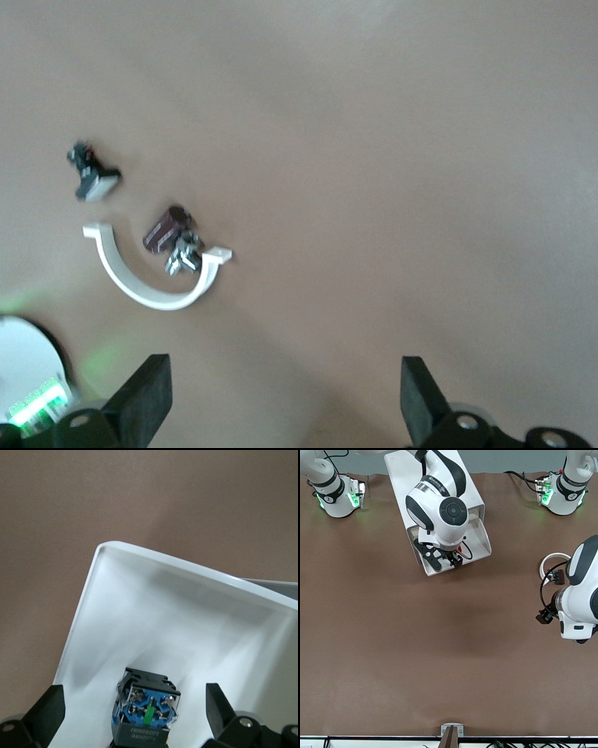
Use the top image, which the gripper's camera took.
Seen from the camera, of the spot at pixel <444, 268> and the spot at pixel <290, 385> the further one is the spot at pixel <290, 385>.
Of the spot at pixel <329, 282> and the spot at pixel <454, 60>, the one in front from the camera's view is the spot at pixel <454, 60>.
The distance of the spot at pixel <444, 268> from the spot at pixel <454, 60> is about 193 millimeters.
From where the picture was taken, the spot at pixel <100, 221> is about 508 millimeters away.
